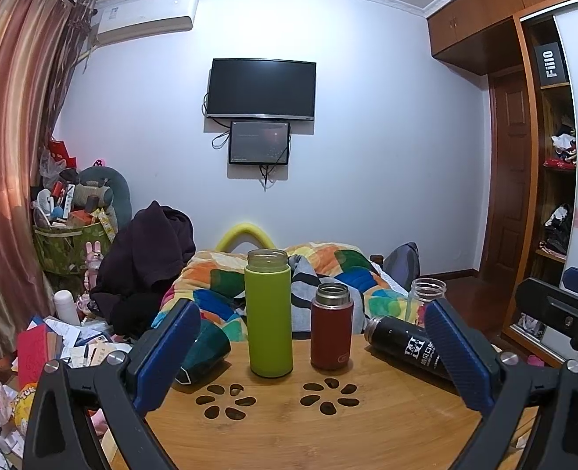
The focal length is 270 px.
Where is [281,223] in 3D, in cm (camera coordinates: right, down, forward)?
(-5.7, -8.3, 193.1)

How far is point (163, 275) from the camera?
0.906 meters

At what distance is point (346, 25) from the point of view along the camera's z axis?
5.391ft

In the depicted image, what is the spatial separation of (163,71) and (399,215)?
85.15 inches

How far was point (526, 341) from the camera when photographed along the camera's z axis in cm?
101.3

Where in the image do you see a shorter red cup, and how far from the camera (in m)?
(332,327), 0.355 m

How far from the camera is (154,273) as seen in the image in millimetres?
902

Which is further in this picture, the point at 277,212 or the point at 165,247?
the point at 277,212

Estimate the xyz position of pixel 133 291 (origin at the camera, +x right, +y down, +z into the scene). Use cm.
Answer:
(-59.9, 21.8, 89.4)

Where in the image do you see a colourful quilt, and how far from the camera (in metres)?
(334, 260), 1.083 metres

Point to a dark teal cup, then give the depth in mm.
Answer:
[206, 348], 339 mm

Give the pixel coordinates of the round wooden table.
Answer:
(313,445)

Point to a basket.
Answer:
[67, 239]

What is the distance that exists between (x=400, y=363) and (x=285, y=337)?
19.1 cm

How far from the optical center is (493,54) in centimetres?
136.5

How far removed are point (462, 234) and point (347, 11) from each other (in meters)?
2.271

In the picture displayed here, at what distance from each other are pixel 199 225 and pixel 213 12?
5.471ft

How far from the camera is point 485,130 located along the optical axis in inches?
77.92

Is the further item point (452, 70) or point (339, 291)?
point (452, 70)

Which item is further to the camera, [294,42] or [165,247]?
[294,42]

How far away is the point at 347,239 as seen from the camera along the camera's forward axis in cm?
201.8

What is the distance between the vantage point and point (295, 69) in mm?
1644

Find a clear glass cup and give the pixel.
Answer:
(427,298)
